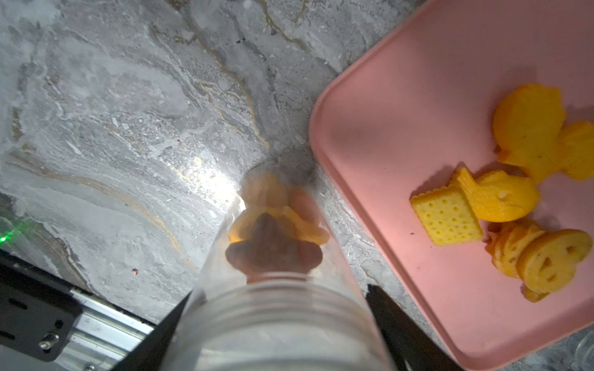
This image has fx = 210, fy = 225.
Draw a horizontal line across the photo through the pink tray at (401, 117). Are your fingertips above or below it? Below
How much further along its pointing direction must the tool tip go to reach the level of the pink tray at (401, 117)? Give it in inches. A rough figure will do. Around 3 inches
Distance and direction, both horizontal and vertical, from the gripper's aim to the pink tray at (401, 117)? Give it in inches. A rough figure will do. Right: 3 inches, up: 2 inches
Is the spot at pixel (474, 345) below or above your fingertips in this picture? Below
